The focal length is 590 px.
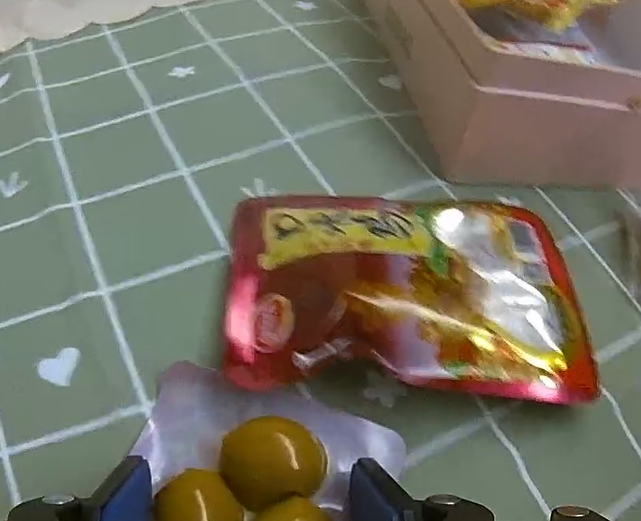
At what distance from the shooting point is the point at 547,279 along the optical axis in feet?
0.68

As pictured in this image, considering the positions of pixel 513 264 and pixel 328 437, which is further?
pixel 513 264

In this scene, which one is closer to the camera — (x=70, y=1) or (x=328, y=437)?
(x=328, y=437)

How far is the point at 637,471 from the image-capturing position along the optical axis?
0.568ft

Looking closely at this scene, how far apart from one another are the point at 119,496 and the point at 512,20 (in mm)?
337

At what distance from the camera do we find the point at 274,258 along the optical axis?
203mm

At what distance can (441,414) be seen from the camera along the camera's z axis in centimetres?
18.1

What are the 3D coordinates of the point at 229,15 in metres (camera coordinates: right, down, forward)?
(-0.052, -0.153, 0.339)

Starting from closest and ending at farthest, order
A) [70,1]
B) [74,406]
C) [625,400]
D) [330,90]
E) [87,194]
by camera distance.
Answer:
[74,406], [625,400], [87,194], [330,90], [70,1]

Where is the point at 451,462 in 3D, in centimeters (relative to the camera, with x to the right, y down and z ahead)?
(4.1, 6.1, 17.0)

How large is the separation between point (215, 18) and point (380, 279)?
22.9cm

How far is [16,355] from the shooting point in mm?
178

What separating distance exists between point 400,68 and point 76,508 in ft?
0.90

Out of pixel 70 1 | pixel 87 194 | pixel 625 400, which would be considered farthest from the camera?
pixel 70 1

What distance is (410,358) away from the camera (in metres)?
0.17

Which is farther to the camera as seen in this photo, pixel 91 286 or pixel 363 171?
pixel 363 171

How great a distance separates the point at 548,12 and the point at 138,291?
11.22 inches

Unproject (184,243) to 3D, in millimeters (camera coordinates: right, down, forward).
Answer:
(-51, -7, 218)

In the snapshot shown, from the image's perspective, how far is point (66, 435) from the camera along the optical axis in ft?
0.53

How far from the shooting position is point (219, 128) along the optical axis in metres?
0.26

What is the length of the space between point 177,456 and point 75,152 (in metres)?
0.15

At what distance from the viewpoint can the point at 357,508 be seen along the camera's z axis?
0.428 ft

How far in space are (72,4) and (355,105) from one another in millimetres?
203
